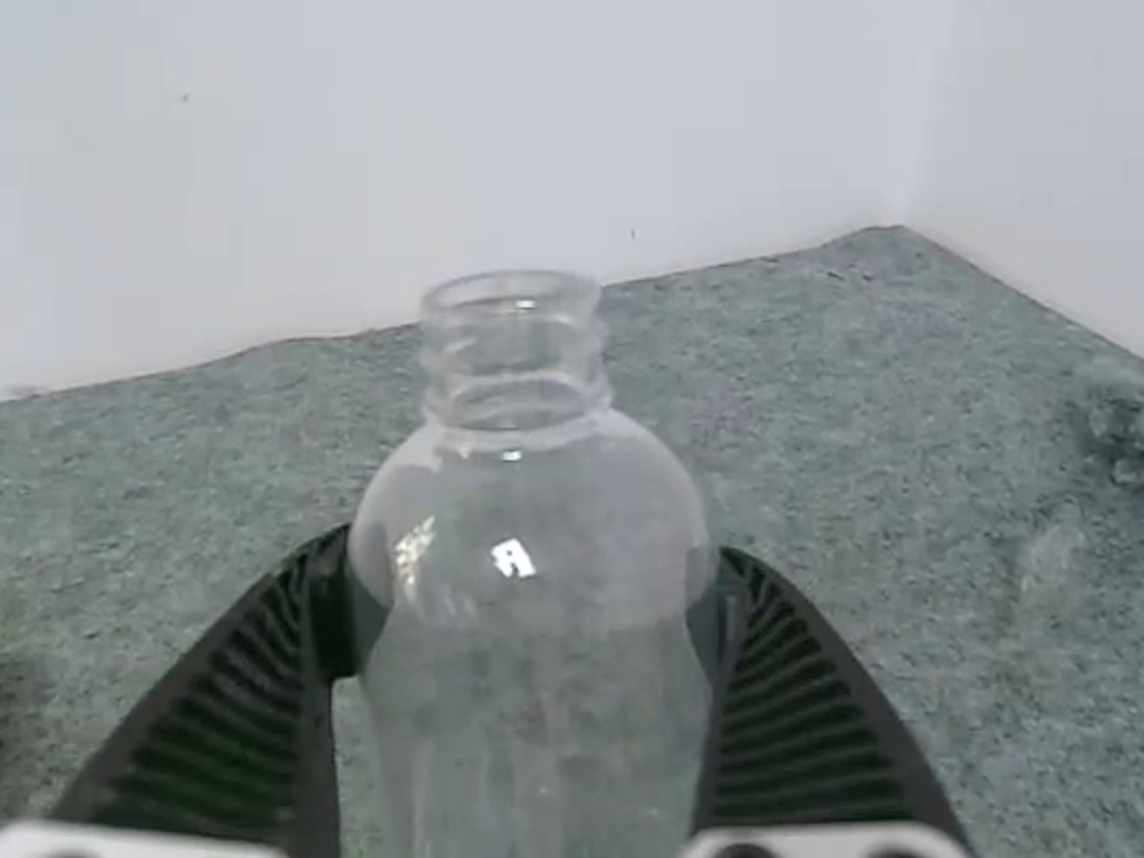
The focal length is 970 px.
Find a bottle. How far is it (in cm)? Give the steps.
Pixel: (530, 553)
Edges: (351, 573), (715, 573)
Span in the image = 715 - 351 = 364 px
Actual span ≈ 4.4 cm
Distance = focal length * actual span / span in the image = 970 * 4.4 / 364 = 11.7 cm
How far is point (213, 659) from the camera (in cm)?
9.6
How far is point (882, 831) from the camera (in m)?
0.074
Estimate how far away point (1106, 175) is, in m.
0.531
